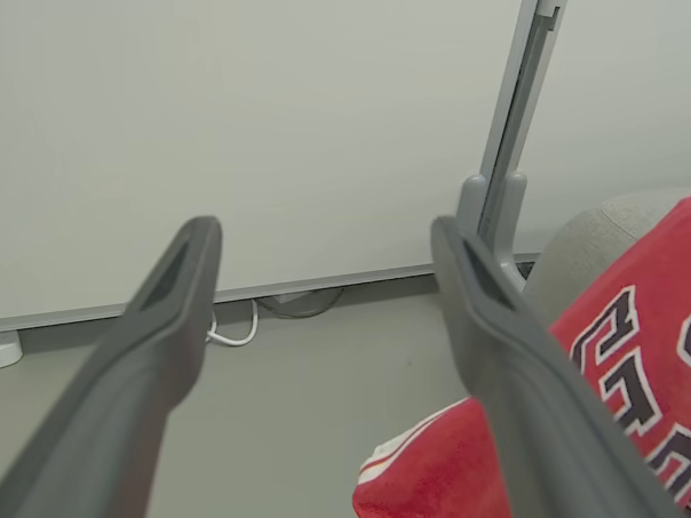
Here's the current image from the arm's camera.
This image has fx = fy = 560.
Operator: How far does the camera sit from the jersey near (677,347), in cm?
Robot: About 18.4 centimeters from the camera.
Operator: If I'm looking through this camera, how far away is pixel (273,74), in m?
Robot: Roughly 0.667 meters.
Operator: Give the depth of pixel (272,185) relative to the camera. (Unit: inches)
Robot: Somewhere near 29.7 inches.
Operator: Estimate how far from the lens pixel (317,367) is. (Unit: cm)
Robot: Around 82.8 centimeters.
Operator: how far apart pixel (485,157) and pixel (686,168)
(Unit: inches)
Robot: The distance is about 18.3 inches.
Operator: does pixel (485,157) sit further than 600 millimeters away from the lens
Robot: yes
